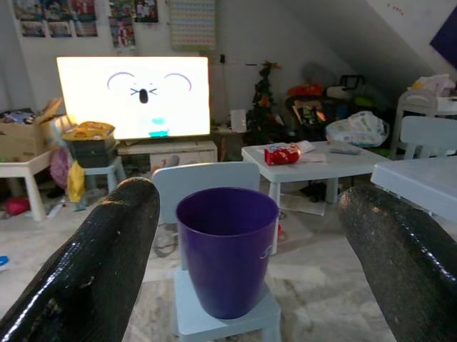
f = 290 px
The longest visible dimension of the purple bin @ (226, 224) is 36.1cm.
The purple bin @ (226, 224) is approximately 23.5cm in width.
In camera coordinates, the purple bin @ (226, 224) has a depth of 90.6cm.
